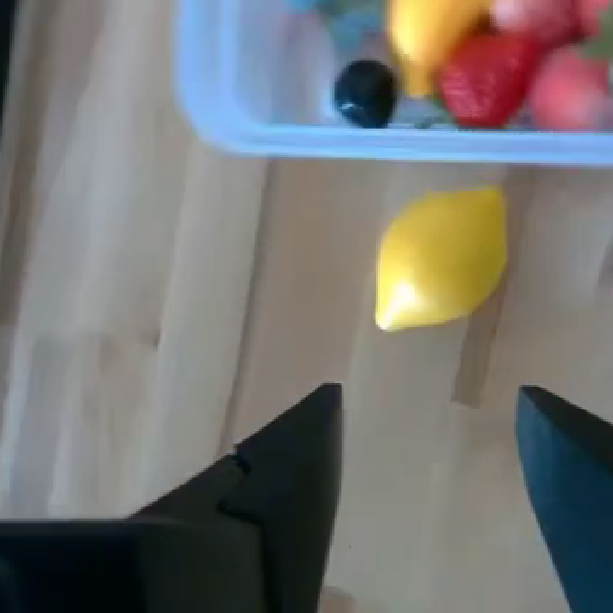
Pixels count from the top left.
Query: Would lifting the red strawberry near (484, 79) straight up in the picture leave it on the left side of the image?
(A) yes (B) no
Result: B
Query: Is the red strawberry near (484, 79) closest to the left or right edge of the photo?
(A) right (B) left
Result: A
